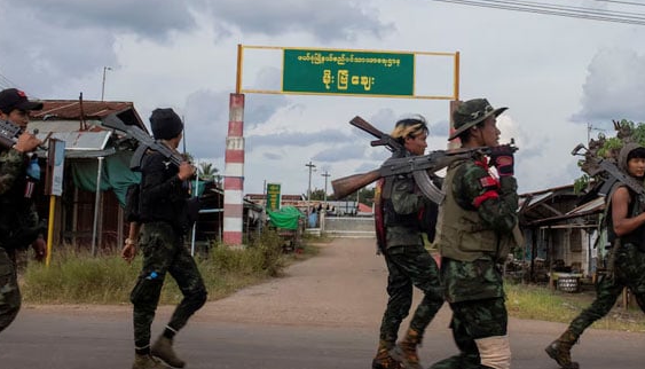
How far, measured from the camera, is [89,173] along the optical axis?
15.3 meters

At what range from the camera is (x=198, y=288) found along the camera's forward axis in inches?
210

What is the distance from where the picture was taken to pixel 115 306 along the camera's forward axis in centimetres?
939

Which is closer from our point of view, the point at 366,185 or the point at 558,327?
the point at 366,185

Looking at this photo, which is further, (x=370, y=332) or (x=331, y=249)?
(x=331, y=249)

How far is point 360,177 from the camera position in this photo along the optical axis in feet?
16.8

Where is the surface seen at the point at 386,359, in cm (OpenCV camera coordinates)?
(49, 133, 536)

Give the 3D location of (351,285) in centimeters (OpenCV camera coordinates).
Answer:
(57, 200, 1386)

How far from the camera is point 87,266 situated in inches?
393

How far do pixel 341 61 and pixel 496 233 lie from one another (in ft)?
39.7

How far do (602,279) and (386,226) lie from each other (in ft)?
6.56

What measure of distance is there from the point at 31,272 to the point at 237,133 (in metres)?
6.86

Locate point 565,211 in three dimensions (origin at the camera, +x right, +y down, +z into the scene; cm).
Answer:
(695, 77, 2004)

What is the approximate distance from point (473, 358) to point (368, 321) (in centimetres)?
529

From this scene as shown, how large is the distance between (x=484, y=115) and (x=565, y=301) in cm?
909

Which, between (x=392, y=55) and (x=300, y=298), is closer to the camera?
(x=300, y=298)

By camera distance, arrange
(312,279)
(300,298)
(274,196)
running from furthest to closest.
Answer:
(274,196) > (312,279) > (300,298)

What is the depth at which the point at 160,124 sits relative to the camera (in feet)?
17.4

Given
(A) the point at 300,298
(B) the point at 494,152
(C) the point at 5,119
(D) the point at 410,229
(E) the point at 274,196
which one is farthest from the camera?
(E) the point at 274,196

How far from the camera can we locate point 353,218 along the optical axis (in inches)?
2352

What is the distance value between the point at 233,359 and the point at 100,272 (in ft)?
15.6

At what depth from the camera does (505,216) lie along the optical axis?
3465 millimetres

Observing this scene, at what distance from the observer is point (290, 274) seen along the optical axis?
16.3m
